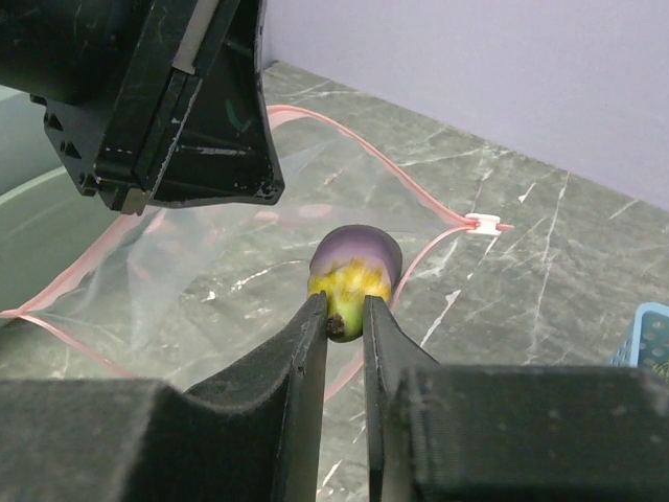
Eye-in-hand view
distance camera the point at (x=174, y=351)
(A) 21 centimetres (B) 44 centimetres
(B) 44 centimetres
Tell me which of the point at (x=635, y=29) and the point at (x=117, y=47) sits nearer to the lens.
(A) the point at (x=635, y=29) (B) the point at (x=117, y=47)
(B) the point at (x=117, y=47)
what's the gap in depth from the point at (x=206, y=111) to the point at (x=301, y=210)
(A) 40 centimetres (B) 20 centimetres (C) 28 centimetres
(A) 40 centimetres
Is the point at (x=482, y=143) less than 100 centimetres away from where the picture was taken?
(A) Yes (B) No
(A) Yes
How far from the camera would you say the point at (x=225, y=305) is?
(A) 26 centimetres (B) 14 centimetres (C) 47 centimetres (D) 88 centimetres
(C) 47 centimetres
